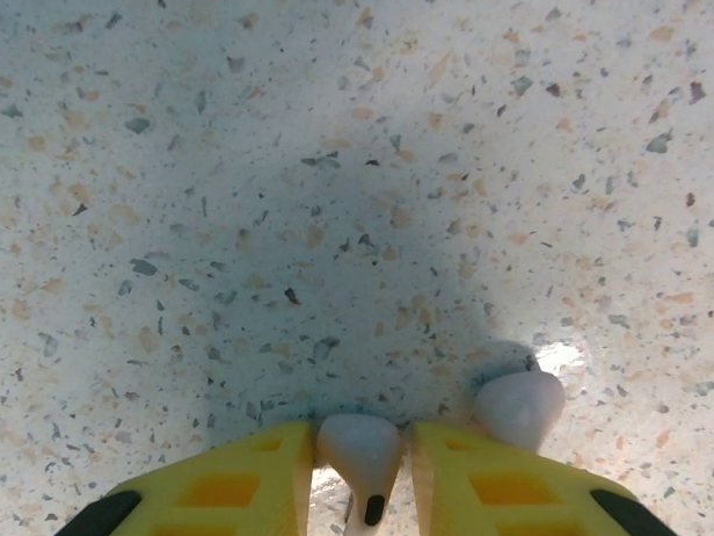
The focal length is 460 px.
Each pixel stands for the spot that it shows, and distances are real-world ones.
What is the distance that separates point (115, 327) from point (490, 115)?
8.3 centimetres

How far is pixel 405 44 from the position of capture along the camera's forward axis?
7.8 cm

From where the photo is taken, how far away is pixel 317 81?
0.262ft

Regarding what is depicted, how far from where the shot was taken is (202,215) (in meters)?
0.085

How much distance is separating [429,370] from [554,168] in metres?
0.044

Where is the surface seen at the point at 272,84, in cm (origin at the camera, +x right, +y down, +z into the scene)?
(-1.5, -3.2, 8.0)

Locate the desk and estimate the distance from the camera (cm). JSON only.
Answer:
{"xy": [330, 167], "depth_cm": 8.3}

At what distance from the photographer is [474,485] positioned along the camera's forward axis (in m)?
0.069

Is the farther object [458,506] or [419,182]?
[419,182]

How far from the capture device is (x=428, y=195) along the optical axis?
0.272ft

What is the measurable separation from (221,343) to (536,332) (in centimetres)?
6.1

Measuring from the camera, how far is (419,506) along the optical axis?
0.091 m

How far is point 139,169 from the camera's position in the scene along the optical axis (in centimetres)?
8.4

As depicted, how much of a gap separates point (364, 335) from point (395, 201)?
0.087 ft

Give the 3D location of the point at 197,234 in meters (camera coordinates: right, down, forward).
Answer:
(-0.030, -0.006, 0.086)

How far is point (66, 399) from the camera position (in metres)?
0.094

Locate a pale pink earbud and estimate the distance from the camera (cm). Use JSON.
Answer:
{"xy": [361, 443], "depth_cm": 8.4}
